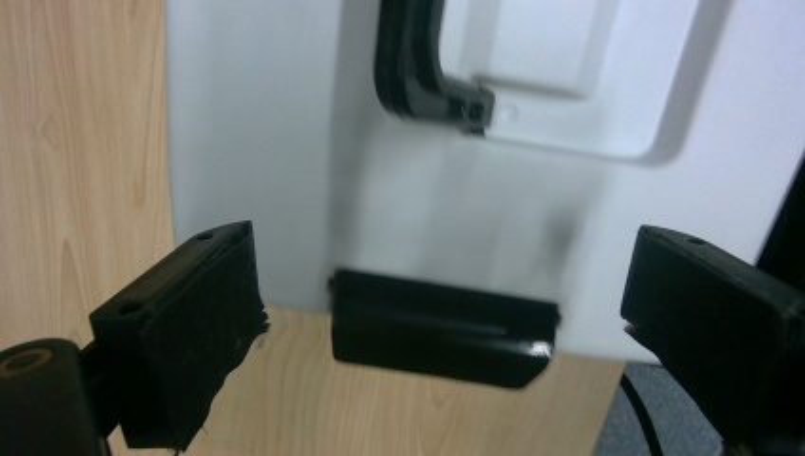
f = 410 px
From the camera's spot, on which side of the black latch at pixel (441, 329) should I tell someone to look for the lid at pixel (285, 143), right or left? left
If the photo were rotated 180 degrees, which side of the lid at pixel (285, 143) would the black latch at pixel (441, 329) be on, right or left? left
